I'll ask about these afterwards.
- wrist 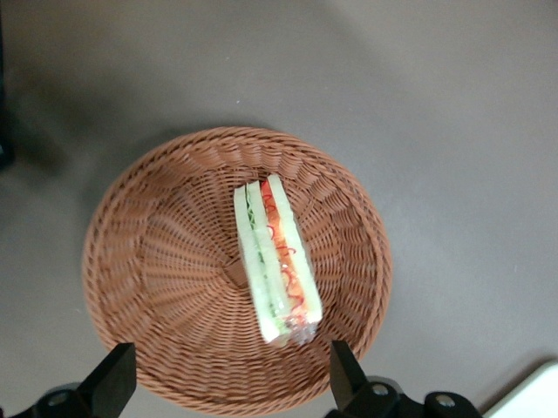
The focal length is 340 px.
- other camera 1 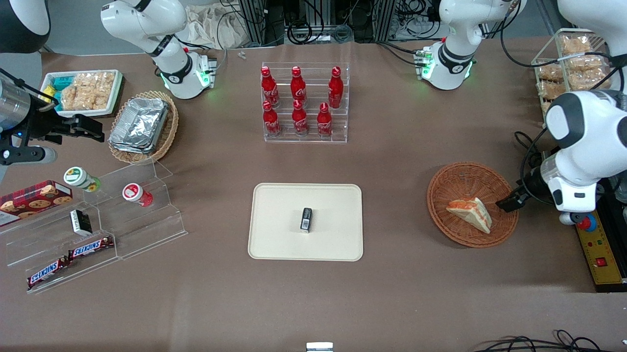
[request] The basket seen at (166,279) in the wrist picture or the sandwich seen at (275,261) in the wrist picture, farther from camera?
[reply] Given the basket seen at (166,279) in the wrist picture and the sandwich seen at (275,261) in the wrist picture, the farther one from the lens is the basket.
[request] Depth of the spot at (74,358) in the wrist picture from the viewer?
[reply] Seen from the camera, the spot at (74,358) in the wrist picture lies at a depth of 388 mm.
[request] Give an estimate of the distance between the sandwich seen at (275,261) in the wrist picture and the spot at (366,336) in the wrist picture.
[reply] The Euclidean distance from the sandwich seen at (275,261) in the wrist picture to the spot at (366,336) in the wrist picture measures 136 mm.
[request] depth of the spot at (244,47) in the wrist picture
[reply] From where the picture was taken, the spot at (244,47) in the wrist picture is about 334 mm away.
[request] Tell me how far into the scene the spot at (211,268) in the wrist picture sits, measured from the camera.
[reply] Relative to the camera, the spot at (211,268) in the wrist picture sits at a depth of 357 mm.
